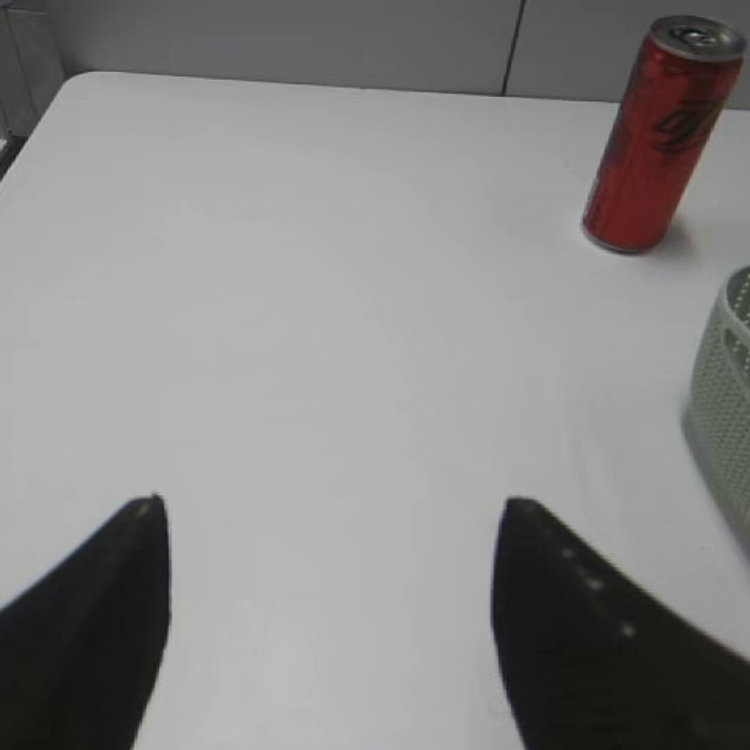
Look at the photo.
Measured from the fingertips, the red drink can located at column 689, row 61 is 42 cm away.
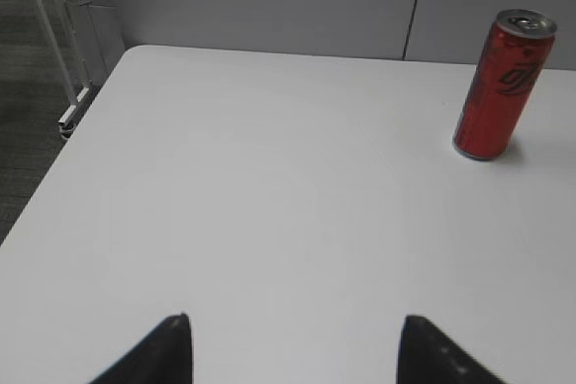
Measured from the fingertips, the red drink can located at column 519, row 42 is 42 cm away.
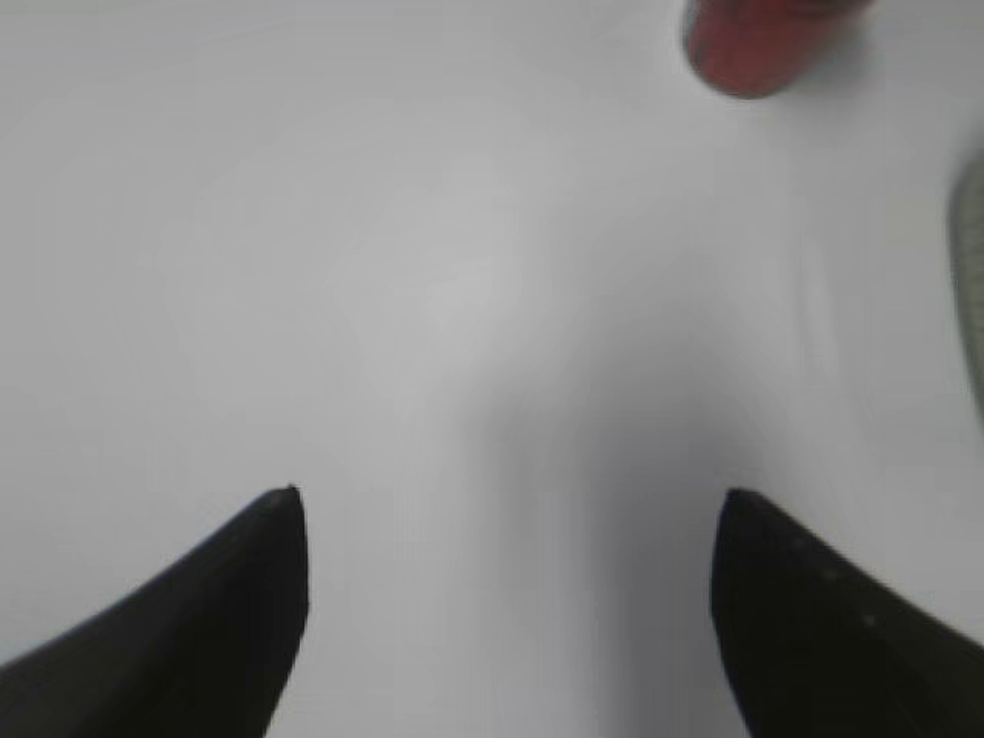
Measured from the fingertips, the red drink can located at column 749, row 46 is 22 cm away.
